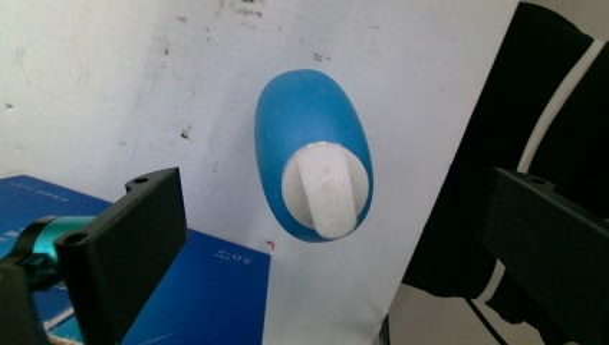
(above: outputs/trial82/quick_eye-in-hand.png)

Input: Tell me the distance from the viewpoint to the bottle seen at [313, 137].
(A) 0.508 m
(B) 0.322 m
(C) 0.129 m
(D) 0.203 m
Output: C
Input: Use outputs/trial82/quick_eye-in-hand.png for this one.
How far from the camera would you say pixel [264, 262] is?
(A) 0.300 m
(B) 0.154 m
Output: A
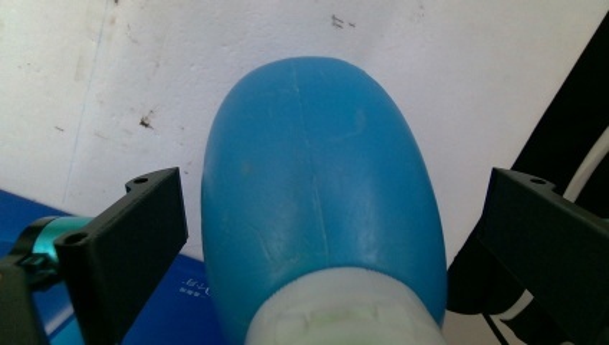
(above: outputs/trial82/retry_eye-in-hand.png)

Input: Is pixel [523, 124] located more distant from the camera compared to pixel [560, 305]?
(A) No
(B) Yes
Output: B
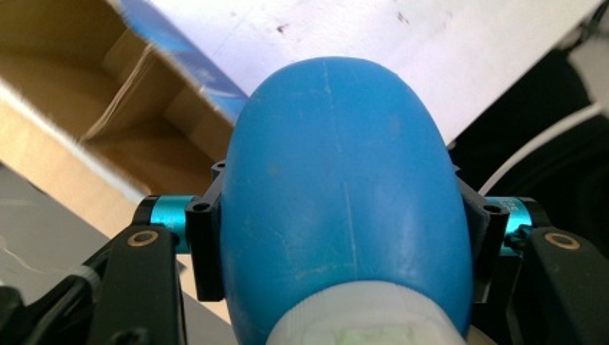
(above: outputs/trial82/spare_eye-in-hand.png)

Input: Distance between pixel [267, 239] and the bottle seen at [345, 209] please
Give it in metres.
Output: 0.018 m
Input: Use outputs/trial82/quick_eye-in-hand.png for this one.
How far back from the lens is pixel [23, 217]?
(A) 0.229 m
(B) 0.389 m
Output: A
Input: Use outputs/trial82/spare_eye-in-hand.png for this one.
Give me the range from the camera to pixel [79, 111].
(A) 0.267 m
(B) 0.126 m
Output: A
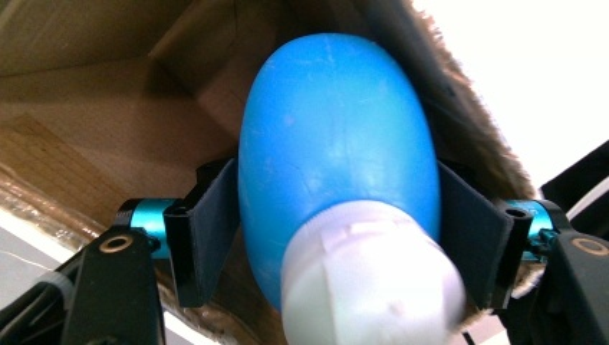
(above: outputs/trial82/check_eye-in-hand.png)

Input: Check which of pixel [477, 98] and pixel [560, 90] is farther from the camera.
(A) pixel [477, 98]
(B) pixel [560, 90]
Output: B
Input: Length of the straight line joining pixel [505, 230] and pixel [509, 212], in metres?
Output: 0.005 m
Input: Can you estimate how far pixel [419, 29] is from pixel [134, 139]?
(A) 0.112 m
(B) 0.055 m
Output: A
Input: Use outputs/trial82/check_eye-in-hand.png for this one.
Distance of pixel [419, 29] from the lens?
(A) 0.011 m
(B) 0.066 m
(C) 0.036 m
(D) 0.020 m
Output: B
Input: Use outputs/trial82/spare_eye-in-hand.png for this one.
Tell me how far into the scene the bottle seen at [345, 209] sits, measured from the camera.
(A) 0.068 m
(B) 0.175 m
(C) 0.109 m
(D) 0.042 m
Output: A
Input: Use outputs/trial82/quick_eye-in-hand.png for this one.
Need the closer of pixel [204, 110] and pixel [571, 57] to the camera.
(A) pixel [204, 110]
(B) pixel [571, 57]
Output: A
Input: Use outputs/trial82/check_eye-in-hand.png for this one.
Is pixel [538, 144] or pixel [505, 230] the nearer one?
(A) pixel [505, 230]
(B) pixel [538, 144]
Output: A
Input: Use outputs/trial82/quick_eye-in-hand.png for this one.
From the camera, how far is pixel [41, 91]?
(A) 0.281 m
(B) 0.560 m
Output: A
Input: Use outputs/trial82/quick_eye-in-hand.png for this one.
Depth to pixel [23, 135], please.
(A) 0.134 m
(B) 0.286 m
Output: B
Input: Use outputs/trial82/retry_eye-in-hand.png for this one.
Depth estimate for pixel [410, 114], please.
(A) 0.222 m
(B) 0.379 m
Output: A
